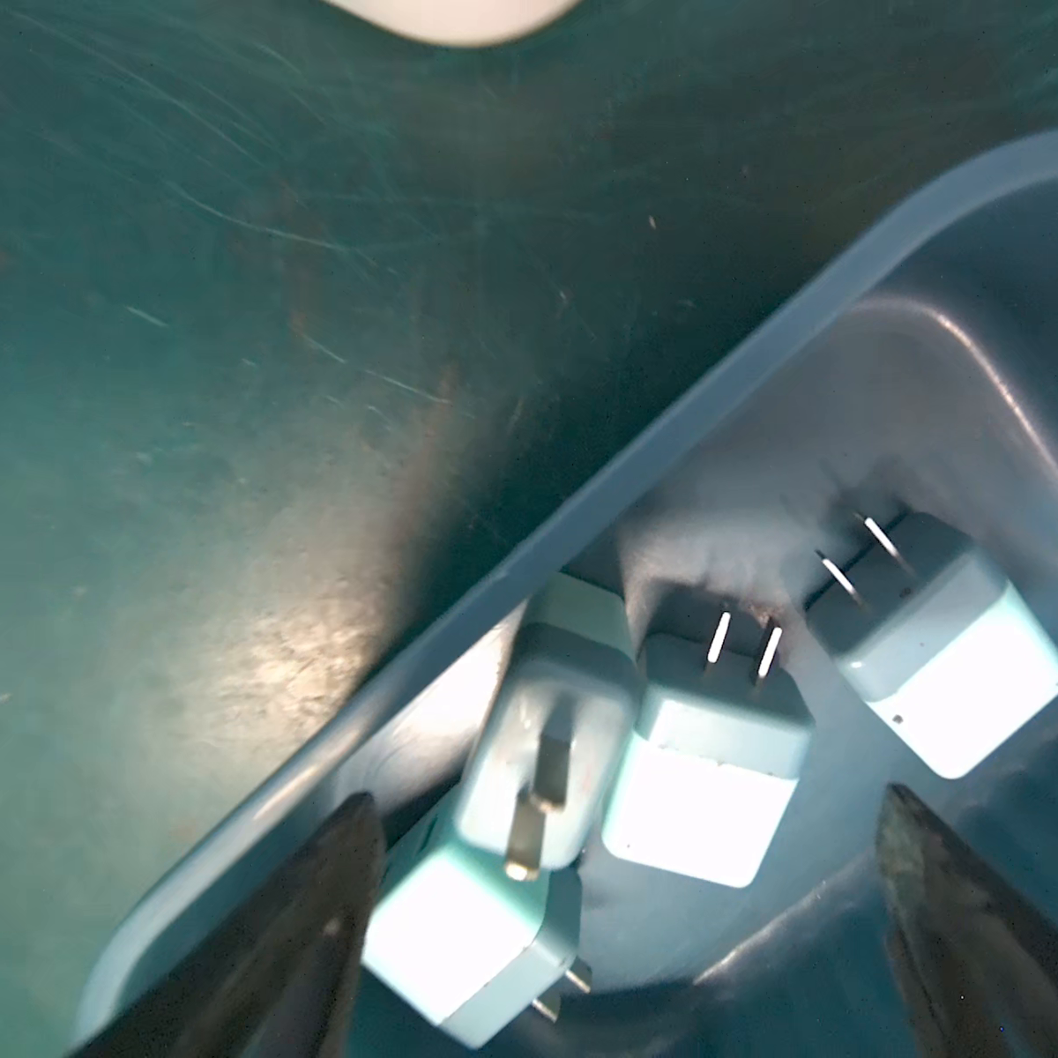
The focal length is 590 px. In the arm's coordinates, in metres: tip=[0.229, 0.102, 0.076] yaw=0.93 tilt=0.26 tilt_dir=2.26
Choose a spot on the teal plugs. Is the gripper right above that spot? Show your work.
Teal plugs: pixel (696, 805)
Spot straight below the gripper: (631, 725)
Error right in the picture ≈ 0.017 m
Error up in the picture ≈ -0.028 m
Picture right, in the arm's axes = (cos(yaw), sin(yaw)) = (cos(0.93), sin(0.93)) = (0.598, 0.802)
Picture up, in the arm's axes = (-sin(yaw), cos(yaw)) = (-0.802, 0.598)
Move = error right * picture right + error up * picture up = 0.017 * (0.598, 0.802) + (-0.028) * (-0.802, 0.598) = (0.033, -0.003) m
Goal = tip + move = (0.229, 0.102) + (0.033, -0.003) = (0.262, 0.099) m
Distance to move = sqrt(0.033^2 + (-0.003)^2) = 0.033 m
Lined up (within 0.02 m)? 0.033 >= 0.02, so no
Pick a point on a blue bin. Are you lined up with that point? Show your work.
Blue bin: pixel (688, 430)
Spot straight below the gripper: (631, 725)
Error right in the picture ≈ 0.005 m
Error up in the picture ≈ 0.061 m
Picture right, in the arm's axes = (cos(yaw), sin(yaw)) = (cos(0.93), sin(0.93)) = (0.598, 0.802)
Picture up, in the arm's axes = (-sin(yaw), cos(yaw)) = (-0.802, 0.598)
Move = error right * picture right + error up * picture up = 0.005 * (0.598, 0.802) + 0.061 * (-0.802, 0.598) = (-0.046, 0.040) m
Goal = tip + move = (0.229, 0.102) + (-0.046, 0.040) = (0.183, 0.142) m
Distance to move = sqrt((-0.046)^2 + 0.040^2) = 0.061 m
Lined up (within 0.02 m)? 0.061 >= 0.02, so no
